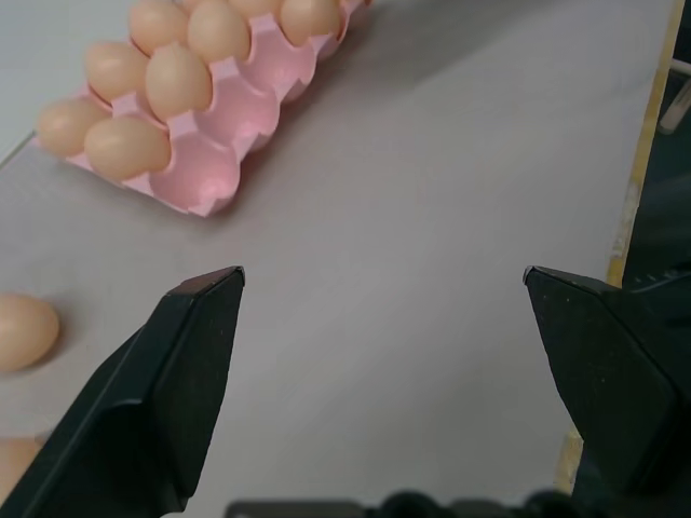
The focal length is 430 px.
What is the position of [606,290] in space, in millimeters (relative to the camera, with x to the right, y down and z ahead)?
(49, 6, 79)

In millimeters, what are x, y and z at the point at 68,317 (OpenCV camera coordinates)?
(-153, 32, 232)

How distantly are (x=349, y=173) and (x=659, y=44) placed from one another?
238mm

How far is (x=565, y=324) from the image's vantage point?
0.09 meters

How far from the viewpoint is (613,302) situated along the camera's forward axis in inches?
2.98

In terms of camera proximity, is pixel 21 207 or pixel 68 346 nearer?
pixel 68 346

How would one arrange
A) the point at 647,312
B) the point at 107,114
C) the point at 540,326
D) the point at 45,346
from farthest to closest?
the point at 107,114 > the point at 45,346 > the point at 540,326 > the point at 647,312

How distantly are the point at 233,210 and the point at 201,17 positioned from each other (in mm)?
121

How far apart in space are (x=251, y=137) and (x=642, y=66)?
265 millimetres

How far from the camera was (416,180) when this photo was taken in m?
0.25

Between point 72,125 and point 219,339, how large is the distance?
0.732ft

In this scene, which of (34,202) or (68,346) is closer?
(68,346)

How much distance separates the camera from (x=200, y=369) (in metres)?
0.07

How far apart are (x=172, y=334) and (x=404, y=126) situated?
0.770ft

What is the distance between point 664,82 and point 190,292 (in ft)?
1.09

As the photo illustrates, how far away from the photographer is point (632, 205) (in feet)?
0.78

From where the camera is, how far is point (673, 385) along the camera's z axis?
0.194 feet

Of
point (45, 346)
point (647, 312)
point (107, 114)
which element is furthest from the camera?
point (107, 114)

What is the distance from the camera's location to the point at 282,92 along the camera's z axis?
25.3cm

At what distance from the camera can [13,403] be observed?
0.21 m

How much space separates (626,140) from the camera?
25.7 cm

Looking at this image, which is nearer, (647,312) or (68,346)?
(647,312)

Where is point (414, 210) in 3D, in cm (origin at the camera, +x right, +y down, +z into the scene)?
(3.9, -2.8, 24.2)
